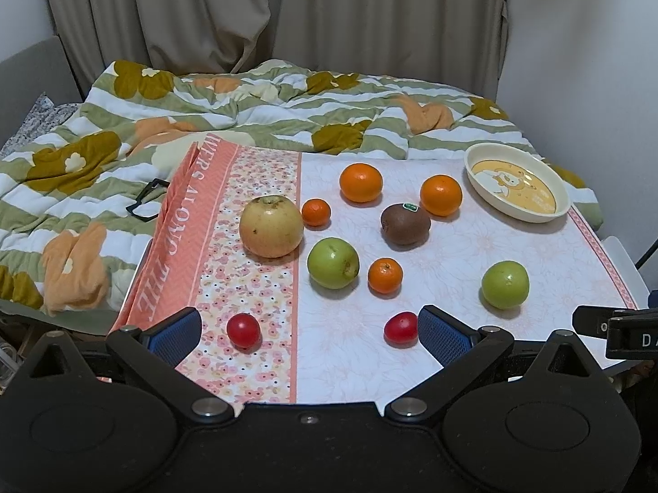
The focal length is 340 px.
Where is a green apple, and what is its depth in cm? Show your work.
Location: (332, 261)
Endpoints: (314, 244), (351, 281)
Size in pixels = sqrt((351 - 314)^2 + (281 - 244)^2) = 52 px
Actual size ≈ 5.3 cm
Distance from the camera = focal length * actual size / size in pixels = 340 * 5.3 / 52 = 34.7 cm
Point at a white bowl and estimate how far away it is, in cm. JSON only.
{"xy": [483, 151], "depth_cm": 53.2}
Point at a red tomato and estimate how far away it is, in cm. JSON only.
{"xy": [400, 329], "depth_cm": 29.9}
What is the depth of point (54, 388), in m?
0.055
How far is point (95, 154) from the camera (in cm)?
85.9
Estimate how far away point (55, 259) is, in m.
0.625
